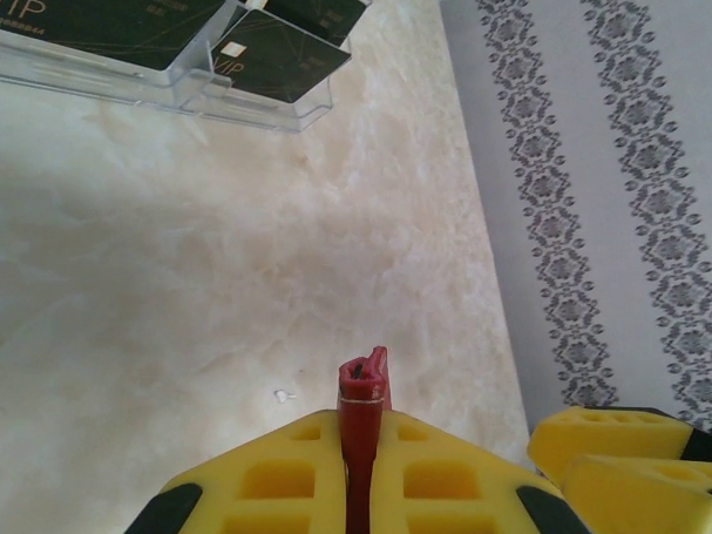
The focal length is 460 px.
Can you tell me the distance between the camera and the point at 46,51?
181 mm

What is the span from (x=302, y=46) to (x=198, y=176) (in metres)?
0.092

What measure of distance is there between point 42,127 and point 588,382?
2.168 ft

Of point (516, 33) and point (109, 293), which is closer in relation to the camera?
point (109, 293)

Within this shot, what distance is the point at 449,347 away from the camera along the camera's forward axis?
0.449 metres

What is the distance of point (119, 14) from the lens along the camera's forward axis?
7.16 inches

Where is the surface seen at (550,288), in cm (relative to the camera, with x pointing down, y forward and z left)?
(3.0, 64.9, -27.4)

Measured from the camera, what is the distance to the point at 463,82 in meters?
0.713

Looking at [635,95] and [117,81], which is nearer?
[117,81]

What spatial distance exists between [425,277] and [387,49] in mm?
235

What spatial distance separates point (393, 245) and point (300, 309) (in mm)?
138

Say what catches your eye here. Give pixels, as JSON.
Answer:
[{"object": "clear tray", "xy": [257, 106]}]

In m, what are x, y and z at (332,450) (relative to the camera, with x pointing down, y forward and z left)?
(0.030, 0.074, 0.004)

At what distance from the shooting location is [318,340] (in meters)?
0.287

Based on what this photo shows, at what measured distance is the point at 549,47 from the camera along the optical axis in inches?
25.41

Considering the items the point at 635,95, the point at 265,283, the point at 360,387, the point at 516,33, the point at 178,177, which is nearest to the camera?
the point at 360,387

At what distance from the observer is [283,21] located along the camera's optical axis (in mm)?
226

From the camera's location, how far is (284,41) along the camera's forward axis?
0.241 m
